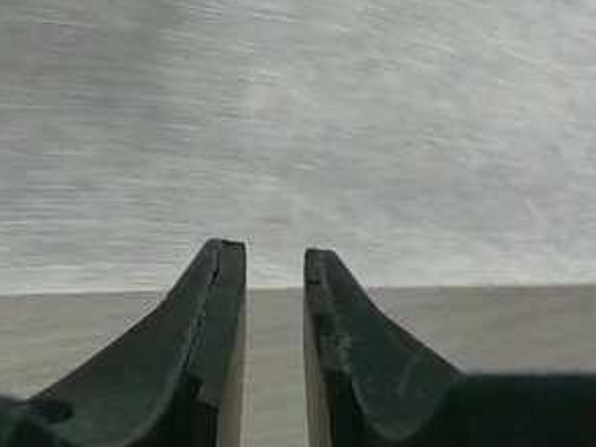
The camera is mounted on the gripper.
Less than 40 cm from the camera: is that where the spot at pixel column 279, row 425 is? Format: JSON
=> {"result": true}
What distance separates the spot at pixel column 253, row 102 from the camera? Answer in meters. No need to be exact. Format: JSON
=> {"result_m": 0.18}
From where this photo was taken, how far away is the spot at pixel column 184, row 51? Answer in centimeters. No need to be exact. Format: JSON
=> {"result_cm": 17}
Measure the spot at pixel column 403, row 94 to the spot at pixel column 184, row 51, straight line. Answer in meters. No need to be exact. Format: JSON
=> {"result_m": 0.06}
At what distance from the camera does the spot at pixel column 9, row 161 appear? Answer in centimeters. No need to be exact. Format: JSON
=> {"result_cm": 17}
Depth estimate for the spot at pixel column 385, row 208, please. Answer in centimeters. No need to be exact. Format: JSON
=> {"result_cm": 22}
